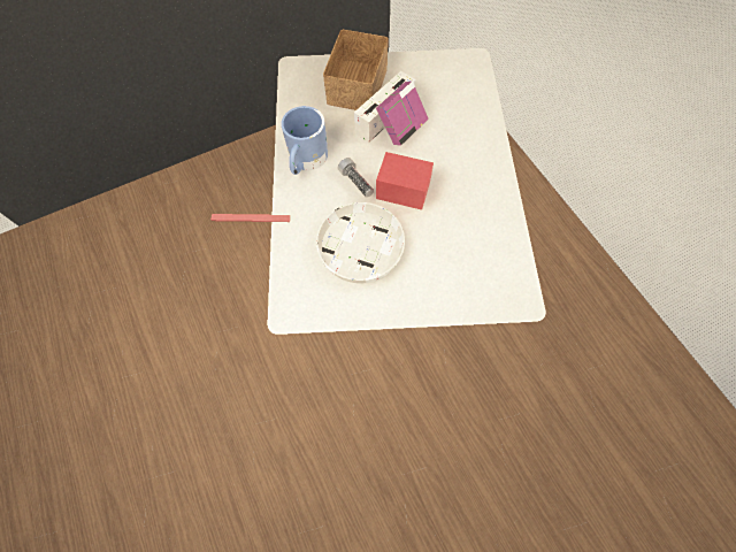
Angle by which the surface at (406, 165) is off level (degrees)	0°
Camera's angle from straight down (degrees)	24°
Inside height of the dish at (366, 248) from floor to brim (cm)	2.1 centimetres
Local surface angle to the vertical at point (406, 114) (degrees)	35°
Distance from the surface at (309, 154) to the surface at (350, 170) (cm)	7.5 centimetres
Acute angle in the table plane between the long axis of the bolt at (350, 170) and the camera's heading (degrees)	34°
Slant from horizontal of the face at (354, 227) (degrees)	0°
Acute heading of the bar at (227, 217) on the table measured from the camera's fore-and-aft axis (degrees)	87°
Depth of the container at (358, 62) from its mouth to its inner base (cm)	7.0 centimetres
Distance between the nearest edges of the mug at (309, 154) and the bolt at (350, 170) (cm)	3.3 centimetres
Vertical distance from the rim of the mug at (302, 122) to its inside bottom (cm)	8.1 centimetres
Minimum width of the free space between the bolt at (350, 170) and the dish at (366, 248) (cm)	1.9 centimetres
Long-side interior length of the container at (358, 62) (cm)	12.3 centimetres
